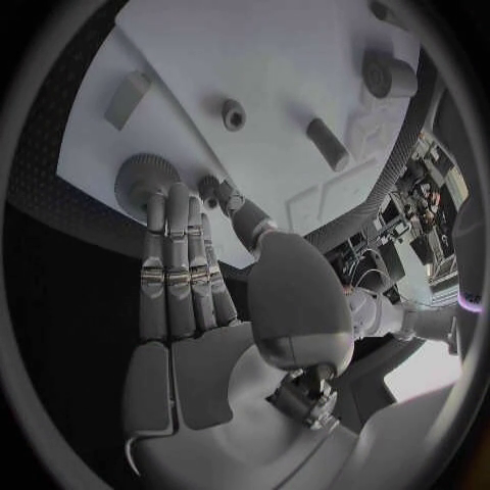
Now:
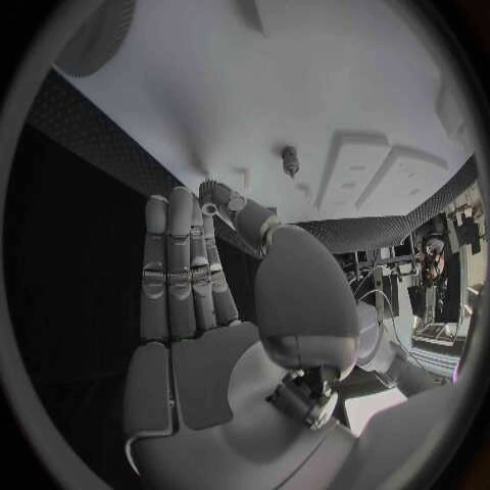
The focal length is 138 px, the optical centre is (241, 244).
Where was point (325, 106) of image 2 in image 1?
[276, 196]
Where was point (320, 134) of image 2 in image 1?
[277, 206]
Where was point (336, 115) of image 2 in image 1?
[283, 196]
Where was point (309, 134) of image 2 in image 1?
[272, 209]
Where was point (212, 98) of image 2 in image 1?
[222, 215]
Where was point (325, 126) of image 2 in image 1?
[279, 202]
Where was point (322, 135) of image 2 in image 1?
[279, 206]
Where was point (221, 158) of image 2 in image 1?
[228, 236]
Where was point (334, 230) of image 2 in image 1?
[313, 238]
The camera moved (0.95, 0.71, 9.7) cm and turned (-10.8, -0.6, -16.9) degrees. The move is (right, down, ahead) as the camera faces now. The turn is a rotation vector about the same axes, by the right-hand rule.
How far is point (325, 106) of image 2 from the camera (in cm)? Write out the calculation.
Match in image 1: (276, 196)
Lens distortion: too large to triangulate
Depth ~ 6.2 cm
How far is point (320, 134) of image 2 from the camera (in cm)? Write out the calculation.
Match in image 1: (277, 206)
Lens distortion: too large to triangulate
Depth ~ 8.2 cm
